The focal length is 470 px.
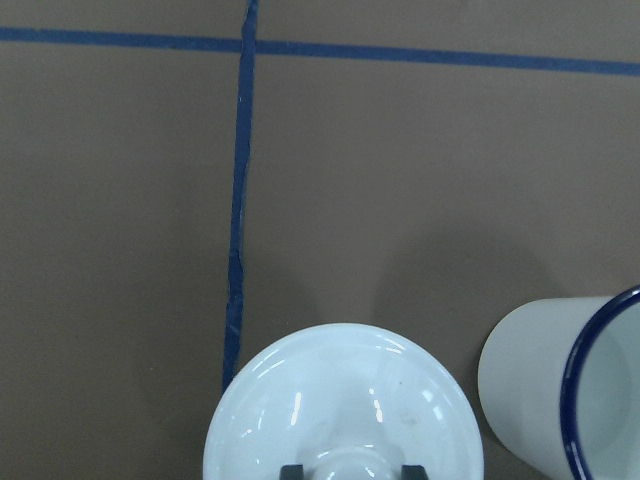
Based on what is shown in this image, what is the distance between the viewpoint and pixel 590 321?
18.3cm

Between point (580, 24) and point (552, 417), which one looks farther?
point (580, 24)

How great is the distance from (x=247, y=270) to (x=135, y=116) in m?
0.117

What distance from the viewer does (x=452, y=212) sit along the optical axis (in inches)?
11.42

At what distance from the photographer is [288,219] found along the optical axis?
28.1 centimetres

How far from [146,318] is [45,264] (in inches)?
2.59

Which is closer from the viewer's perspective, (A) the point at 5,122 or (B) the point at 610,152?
(A) the point at 5,122

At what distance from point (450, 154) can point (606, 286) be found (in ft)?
0.419

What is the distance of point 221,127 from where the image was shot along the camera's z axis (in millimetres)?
286

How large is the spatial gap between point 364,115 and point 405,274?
10.4cm

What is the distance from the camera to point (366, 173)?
0.950 feet

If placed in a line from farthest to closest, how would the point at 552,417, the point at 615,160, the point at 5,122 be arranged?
the point at 615,160
the point at 5,122
the point at 552,417

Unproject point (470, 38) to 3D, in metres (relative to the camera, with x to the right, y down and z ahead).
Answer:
(0.100, -0.136, 0.309)

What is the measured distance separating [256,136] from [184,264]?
8.9 centimetres

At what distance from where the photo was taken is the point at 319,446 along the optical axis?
0.186 meters

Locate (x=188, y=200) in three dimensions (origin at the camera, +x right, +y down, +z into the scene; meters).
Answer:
(-0.079, -0.025, 0.278)

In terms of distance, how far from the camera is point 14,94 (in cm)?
28.0

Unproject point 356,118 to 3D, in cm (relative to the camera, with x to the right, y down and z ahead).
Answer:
(2.3, -7.9, 29.4)

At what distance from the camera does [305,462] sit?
18.1cm

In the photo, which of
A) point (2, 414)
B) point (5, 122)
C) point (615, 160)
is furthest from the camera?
point (615, 160)

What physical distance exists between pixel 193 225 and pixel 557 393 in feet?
0.673

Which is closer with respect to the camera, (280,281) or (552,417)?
(552,417)

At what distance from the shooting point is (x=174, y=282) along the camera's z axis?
0.270m
